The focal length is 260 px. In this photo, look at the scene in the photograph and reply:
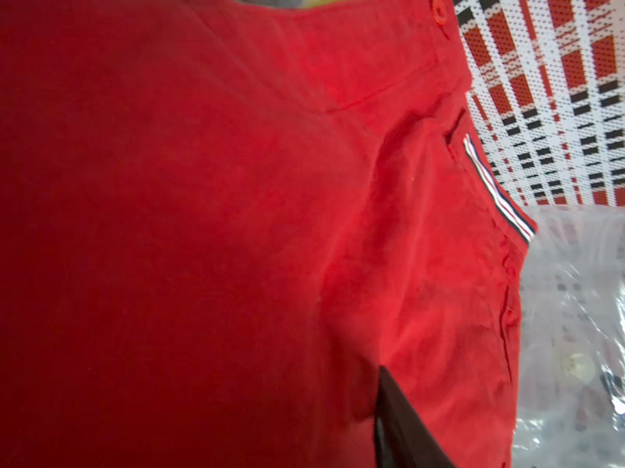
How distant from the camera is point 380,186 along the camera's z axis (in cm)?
10.9

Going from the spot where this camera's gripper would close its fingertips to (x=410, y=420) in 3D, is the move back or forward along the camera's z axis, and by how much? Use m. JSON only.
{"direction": "back", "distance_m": 0.028}

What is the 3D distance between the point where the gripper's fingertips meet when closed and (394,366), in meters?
0.03

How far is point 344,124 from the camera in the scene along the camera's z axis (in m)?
0.10

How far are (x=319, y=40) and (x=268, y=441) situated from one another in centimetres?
12.0

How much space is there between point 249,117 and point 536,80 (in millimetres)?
588

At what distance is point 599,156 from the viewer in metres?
0.52

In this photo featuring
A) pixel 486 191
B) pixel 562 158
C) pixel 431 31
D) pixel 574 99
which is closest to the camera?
pixel 431 31

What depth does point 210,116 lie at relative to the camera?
0.07m

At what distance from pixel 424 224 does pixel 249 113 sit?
0.10 metres

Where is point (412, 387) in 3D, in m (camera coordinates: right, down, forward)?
(0.043, 0.062, 0.113)

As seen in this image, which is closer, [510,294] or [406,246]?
[406,246]

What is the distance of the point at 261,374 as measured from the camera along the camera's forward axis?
72mm

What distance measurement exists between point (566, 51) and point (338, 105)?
529 mm

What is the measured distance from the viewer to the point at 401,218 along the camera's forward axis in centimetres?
10.6

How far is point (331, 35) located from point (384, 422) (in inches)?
4.82

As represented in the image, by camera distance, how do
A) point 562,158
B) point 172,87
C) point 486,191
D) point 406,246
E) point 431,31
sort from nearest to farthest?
1. point 172,87
2. point 406,246
3. point 431,31
4. point 486,191
5. point 562,158

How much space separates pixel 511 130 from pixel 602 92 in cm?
13.2

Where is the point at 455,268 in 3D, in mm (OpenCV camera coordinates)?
(82, 19, 150)

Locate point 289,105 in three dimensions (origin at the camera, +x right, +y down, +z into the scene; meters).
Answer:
(-0.007, -0.038, 0.083)

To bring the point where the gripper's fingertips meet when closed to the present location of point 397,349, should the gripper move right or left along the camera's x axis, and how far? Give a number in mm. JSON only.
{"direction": "right", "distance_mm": 34}

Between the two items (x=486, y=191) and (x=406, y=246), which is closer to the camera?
(x=406, y=246)

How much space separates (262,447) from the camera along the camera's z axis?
6.7 centimetres

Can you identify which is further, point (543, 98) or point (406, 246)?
point (543, 98)

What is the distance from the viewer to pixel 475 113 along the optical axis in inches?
20.82

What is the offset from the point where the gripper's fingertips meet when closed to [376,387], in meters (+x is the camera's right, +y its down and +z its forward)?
(0.019, -0.004, -0.013)

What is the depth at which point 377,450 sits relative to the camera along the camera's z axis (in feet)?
0.26
